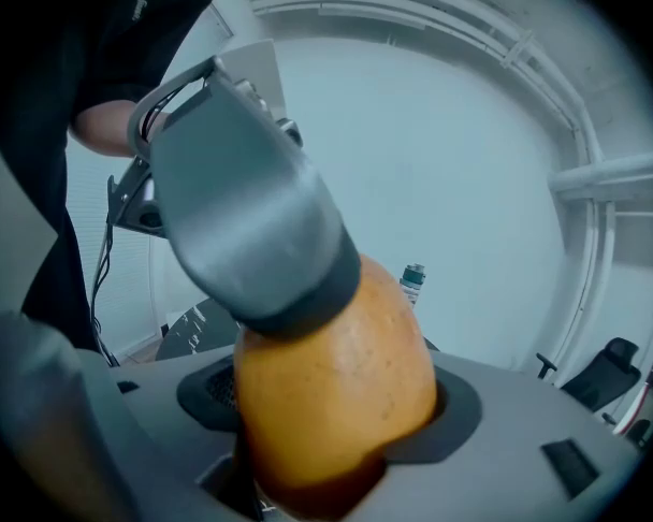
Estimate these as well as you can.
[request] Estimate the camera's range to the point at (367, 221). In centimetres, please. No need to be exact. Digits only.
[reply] 86
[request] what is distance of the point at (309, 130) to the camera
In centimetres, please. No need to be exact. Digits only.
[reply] 82
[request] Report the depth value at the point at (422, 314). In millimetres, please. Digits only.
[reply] 893
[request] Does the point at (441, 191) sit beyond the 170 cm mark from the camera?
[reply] nope
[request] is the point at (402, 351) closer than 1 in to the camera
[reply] nope
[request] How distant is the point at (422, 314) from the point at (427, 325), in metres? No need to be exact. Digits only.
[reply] 0.10
